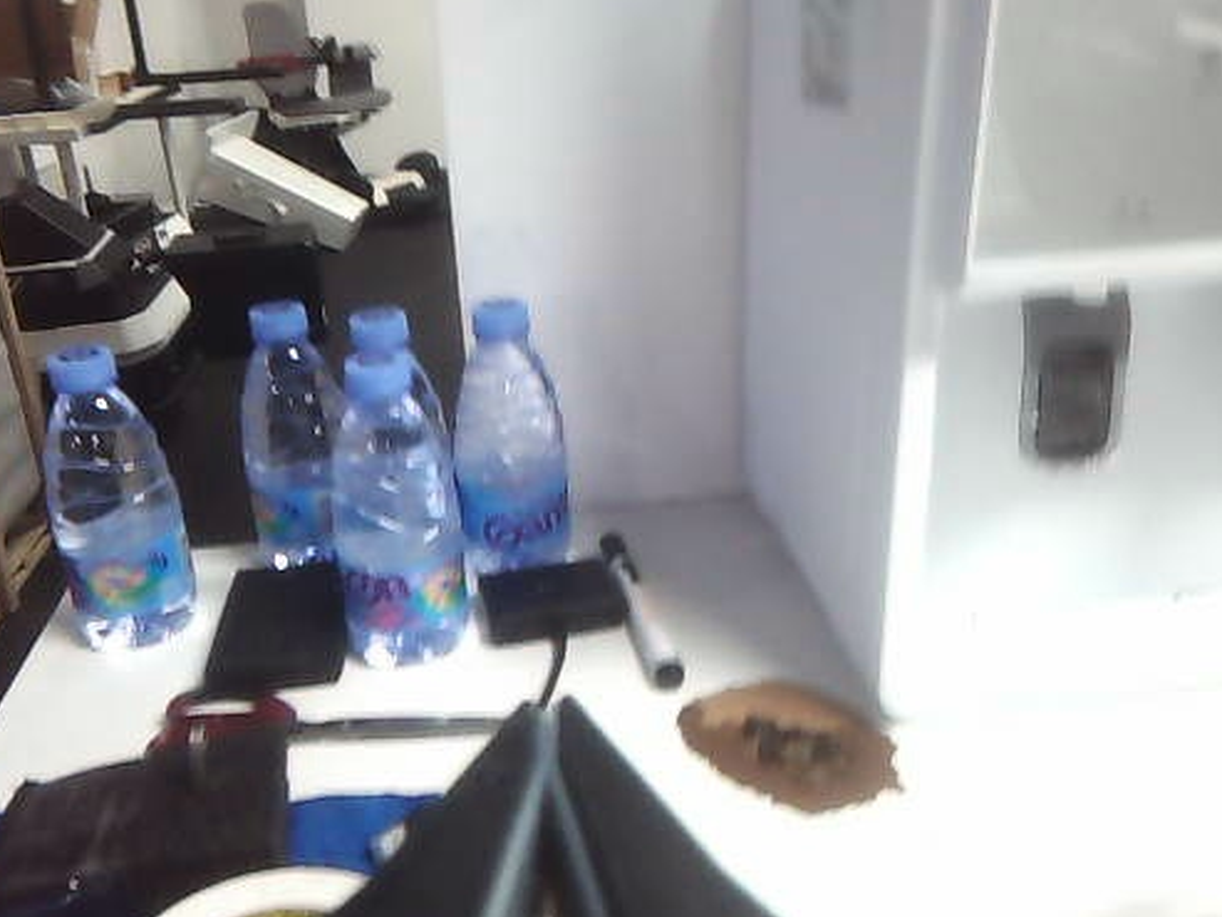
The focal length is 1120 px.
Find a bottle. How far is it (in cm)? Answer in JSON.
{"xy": [112, 496], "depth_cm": 61.5}
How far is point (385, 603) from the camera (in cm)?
58.6
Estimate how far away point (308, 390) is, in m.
0.663
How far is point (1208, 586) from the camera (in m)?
0.548
